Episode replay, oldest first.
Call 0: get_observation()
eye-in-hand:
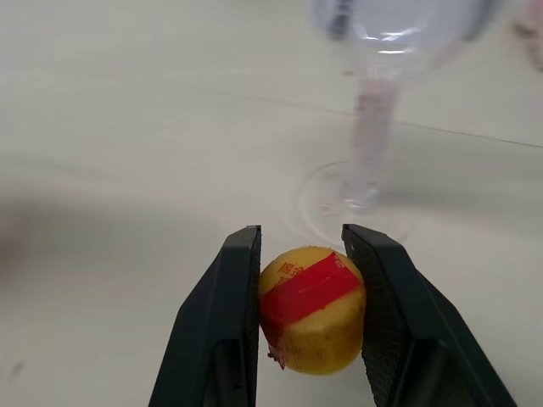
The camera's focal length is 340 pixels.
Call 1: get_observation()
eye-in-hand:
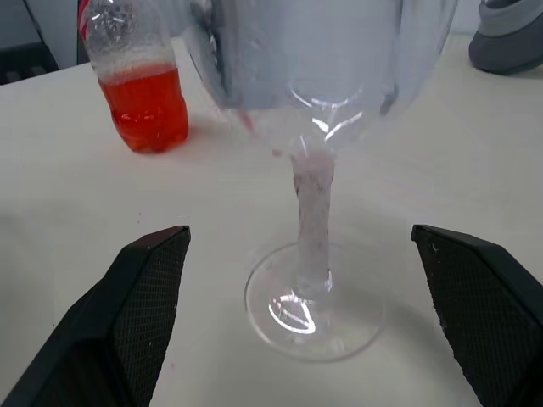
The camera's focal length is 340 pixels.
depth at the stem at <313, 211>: 13.0 cm.
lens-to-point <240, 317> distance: 16.7 cm.
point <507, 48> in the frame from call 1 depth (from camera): 35.5 cm.
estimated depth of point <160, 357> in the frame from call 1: 7.6 cm.
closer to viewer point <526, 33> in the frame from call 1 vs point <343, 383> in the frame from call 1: Point <343, 383> in the frame from call 1.
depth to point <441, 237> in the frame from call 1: 8.8 cm.
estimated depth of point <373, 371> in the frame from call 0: 7.2 cm.
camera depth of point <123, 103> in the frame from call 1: 27.9 cm.
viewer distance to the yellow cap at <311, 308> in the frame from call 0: 7.2 cm.
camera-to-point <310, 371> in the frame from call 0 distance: 7.4 cm.
